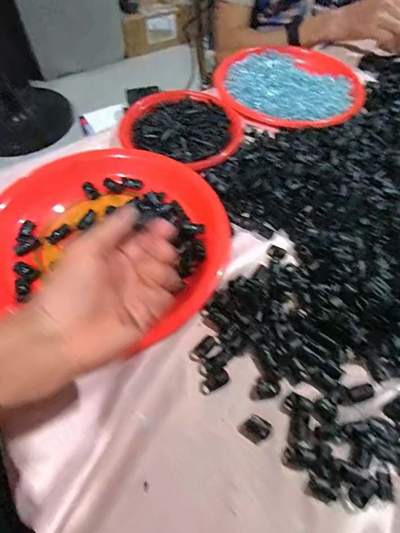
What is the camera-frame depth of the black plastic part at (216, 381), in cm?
28.3
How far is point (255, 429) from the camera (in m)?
0.260
